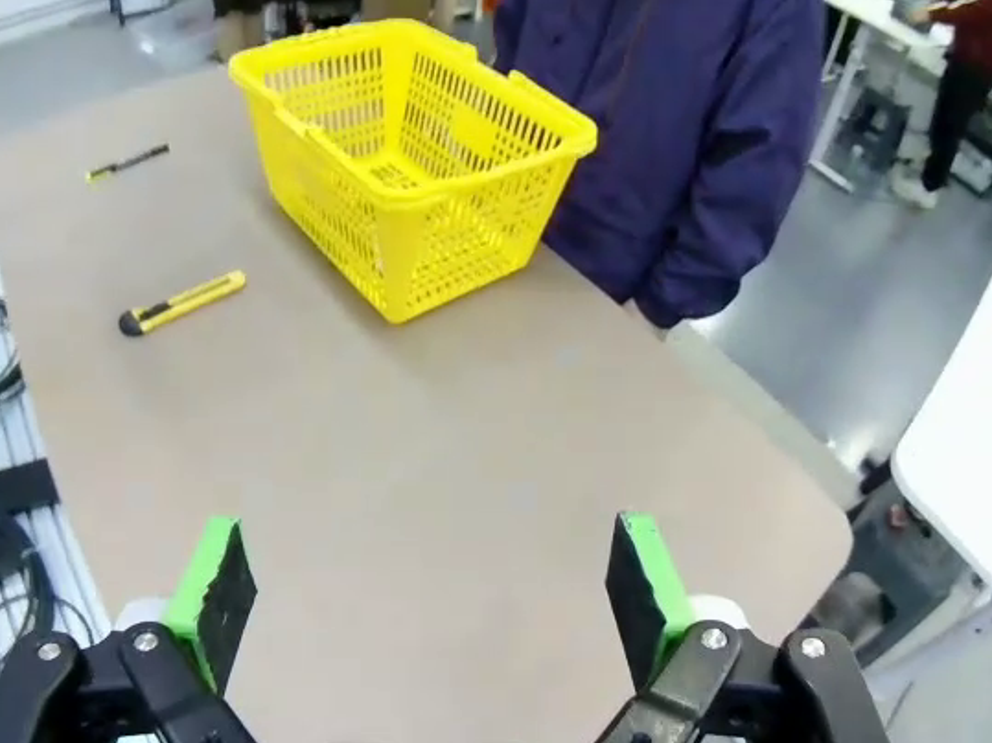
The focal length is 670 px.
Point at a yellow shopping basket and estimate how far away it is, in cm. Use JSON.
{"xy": [416, 125], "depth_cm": 84.4}
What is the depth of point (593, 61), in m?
0.793
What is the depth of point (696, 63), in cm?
68.2
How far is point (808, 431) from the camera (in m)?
1.783
